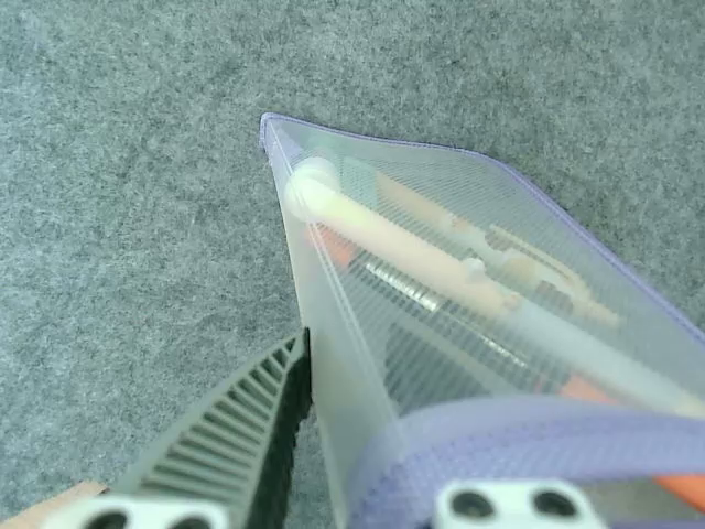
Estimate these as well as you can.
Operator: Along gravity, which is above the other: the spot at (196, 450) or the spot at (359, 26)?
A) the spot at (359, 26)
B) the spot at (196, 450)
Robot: B
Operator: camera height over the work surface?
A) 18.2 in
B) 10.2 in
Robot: B
